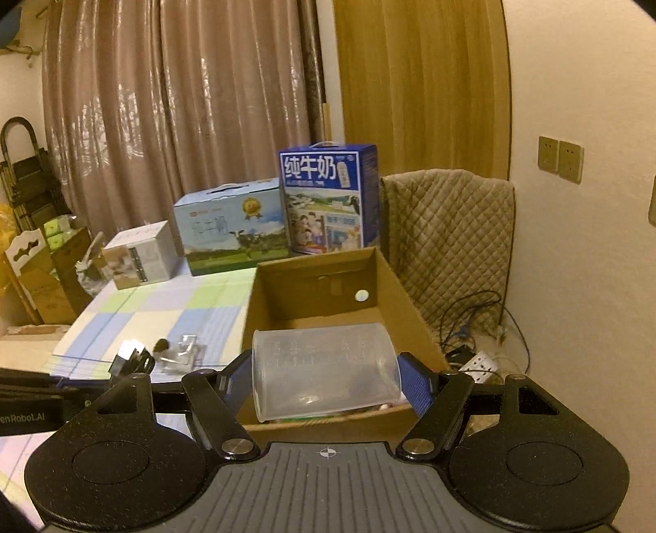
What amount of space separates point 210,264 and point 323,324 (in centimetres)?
37.8

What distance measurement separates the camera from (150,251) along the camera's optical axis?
719 millimetres

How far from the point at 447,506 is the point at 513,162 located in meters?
0.966

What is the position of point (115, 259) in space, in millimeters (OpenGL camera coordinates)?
(-580, 28, -704)

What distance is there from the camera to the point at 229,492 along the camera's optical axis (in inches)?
1.62

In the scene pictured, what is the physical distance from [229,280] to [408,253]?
0.475 metres

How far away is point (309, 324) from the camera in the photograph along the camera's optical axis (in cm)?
56.6

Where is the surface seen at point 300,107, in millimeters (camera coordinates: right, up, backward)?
(-132, 785, -1380)

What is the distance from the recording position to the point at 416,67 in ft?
2.172

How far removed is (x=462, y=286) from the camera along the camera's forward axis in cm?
86.8

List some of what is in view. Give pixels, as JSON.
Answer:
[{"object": "clear cup", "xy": [326, 375]}]

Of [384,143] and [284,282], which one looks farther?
[384,143]

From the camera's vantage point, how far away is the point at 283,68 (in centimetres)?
131.3

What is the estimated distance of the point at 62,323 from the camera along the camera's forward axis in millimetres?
1056

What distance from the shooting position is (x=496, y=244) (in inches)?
32.42

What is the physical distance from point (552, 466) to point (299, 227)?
775 millimetres

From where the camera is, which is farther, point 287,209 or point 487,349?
point 487,349
